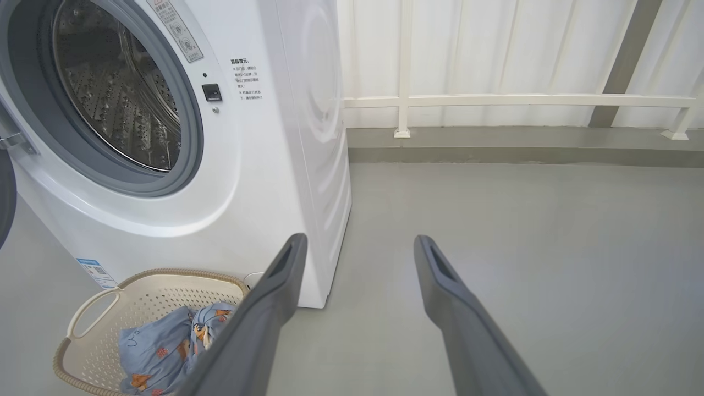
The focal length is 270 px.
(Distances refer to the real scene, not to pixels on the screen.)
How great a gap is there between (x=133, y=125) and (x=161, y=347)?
44.9cm

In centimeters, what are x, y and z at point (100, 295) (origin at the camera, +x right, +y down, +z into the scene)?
(-44.5, 17.5, 46.7)

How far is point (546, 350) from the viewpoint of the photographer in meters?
0.473

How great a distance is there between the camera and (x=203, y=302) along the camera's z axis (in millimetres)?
549

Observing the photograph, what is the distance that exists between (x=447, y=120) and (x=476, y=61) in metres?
0.273

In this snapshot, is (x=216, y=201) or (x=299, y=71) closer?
(x=299, y=71)

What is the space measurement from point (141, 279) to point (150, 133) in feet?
0.999

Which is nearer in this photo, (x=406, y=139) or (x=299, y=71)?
(x=299, y=71)

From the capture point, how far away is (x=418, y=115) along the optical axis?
125.2 cm

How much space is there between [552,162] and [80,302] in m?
1.552

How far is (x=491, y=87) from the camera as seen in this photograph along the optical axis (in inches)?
42.53

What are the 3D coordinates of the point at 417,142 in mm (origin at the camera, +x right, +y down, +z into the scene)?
(276, -226, 1132)

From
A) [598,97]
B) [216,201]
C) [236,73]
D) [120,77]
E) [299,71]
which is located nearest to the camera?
[236,73]

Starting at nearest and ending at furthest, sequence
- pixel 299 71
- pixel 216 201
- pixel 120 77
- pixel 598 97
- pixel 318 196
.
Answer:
pixel 299 71 → pixel 216 201 → pixel 318 196 → pixel 120 77 → pixel 598 97

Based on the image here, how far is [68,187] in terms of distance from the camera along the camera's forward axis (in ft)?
1.567

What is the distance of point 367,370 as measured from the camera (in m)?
0.472

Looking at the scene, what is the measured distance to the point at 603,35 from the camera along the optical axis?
2.994 feet

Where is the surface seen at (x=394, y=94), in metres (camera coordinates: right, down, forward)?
(0.181, -0.427, 1.138)

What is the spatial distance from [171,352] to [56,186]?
369 mm

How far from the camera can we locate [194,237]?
48.1 cm

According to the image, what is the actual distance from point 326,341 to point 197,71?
49.6 centimetres

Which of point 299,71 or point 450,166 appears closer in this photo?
point 299,71

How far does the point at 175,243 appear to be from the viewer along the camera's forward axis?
500mm
